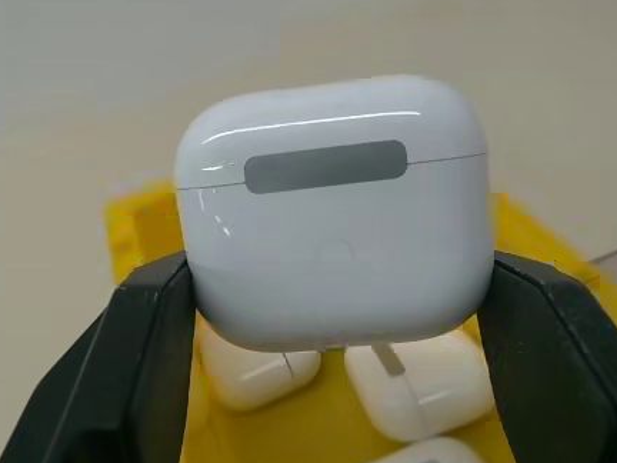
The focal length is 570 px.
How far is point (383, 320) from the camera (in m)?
0.089
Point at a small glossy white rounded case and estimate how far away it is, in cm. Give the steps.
Pixel: (334, 216)
Endpoints: (183, 232), (487, 198)
Size in the image = sqrt((487 - 183)^2 + (232 - 198)^2) = 306 px
Real size: about 4.8 cm
Depth = focal length * real size / size in the image = 570 * 4.8 / 306 = 8.9 cm
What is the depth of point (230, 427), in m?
0.191
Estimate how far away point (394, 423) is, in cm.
16.6
